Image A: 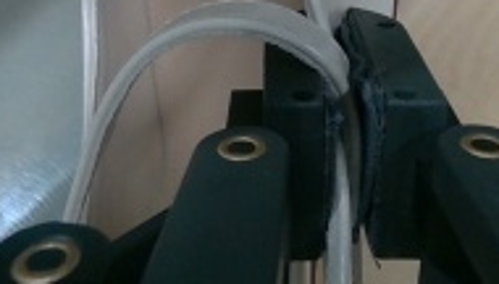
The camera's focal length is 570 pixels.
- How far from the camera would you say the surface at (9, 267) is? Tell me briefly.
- I'd say 6.3 cm.
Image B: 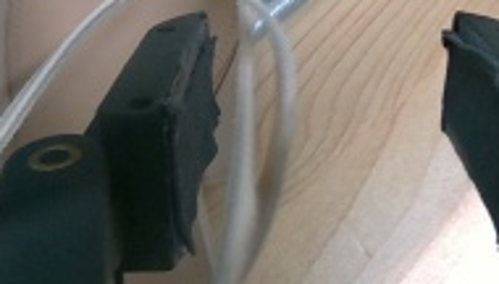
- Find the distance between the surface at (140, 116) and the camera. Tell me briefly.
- Estimated at 8.0 cm.
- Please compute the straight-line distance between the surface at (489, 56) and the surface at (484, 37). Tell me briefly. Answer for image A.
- approx 0.6 cm
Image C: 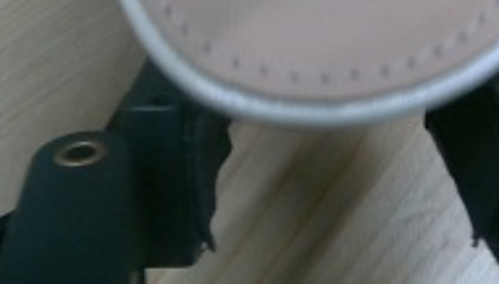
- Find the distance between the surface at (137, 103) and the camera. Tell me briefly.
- Estimated at 8.0 cm.
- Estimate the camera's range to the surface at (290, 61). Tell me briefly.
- Approximately 7.0 cm.
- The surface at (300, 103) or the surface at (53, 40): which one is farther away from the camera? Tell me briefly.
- Probably the surface at (53, 40).
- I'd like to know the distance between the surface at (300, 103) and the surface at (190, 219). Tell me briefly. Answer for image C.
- They're about 2.5 cm apart.
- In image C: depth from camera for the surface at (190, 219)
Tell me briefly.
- Looks like 8.2 cm.
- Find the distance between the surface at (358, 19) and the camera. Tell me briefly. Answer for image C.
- About 7.1 cm.
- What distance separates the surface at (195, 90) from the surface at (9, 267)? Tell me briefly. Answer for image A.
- Roughly 12.8 cm in a straight line.
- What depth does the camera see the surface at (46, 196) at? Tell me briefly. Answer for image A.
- The camera is 20.5 cm from the surface at (46, 196).
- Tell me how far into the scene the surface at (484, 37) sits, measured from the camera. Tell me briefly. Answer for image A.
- I'd say 17.8 cm.
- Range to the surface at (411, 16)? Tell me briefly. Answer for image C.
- It's roughly 7.0 cm from the lens.
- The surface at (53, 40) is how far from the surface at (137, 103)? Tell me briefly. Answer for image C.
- About 5.8 cm.
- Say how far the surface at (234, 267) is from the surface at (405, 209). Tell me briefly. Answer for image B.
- Close to 5.7 cm.
